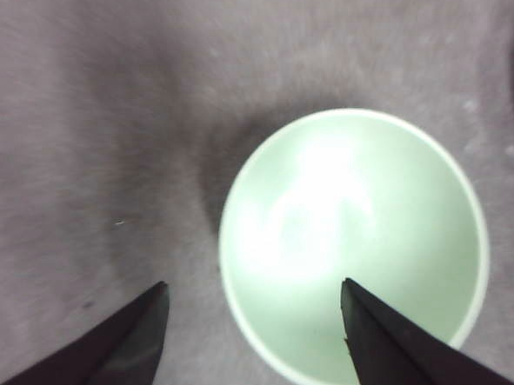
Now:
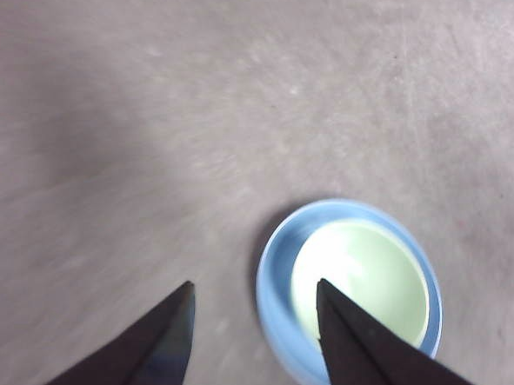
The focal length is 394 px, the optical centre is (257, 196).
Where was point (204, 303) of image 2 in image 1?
[460, 70]
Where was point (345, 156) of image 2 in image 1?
out of view
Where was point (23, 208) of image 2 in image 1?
out of view
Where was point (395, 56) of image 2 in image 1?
out of view
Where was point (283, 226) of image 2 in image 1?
out of view
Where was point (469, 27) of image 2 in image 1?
out of view
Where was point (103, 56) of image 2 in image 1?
out of view
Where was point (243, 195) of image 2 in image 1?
out of view
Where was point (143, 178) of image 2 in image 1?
out of view
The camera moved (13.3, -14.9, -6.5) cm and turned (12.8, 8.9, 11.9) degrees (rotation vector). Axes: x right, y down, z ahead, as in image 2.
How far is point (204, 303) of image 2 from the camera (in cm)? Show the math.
Match in image 1: (460, 70)
Lens distortion: small
Without the rotation = (460, 70) rotated by (-12.8, -8.9, -11.9) degrees = (362, 137)
Shift in y = 137 − 303 = -166 px
Pixels from centre = 137 − 196 = -59 px
Depth = (focal length × move down − pixels from centre × move ahead) ÷ shift = (394 × (-14.9) − (-59) × (-6.5)) ÷ (-166) = (-5870.6 − 383.5) ÷ (-166) = -6254.1 ÷ (-166) = 37.7 cm
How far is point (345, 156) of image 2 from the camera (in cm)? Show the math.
Match in image 1: out of view, so can't triangulate
Depth ≈ 48.9 cm
